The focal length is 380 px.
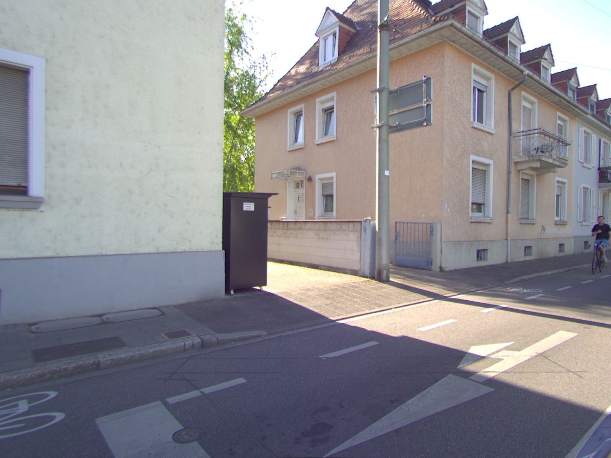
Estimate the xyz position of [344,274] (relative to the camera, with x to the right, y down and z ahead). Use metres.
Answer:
(1.02, 1.17, 9.94)

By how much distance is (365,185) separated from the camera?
14.6 meters

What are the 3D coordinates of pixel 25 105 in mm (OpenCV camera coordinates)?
(-3992, -1696, 5533)

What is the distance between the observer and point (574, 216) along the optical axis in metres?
19.7

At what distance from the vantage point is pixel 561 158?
1555 cm

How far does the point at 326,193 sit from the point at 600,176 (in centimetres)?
1816

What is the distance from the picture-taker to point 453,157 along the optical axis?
40.2 ft

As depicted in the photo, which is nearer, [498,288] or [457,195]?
[498,288]

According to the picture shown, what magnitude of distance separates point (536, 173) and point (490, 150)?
14.8ft

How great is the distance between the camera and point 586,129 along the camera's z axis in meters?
20.7

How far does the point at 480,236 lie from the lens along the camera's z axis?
13.5 m

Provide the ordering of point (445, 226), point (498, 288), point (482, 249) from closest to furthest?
point (498, 288), point (445, 226), point (482, 249)

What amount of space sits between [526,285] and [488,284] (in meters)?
0.92

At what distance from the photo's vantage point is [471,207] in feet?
42.7

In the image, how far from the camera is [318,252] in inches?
454

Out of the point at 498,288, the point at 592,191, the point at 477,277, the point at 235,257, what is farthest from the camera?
the point at 592,191

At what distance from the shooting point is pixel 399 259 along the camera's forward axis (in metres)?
12.8

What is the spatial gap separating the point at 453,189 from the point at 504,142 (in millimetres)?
4118

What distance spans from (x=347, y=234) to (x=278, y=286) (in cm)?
302

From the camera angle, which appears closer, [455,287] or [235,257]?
[235,257]

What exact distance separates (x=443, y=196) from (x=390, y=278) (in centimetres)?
401

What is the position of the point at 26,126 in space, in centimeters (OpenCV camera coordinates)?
(-399, -142, 554)

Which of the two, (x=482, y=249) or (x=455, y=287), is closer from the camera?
(x=455, y=287)
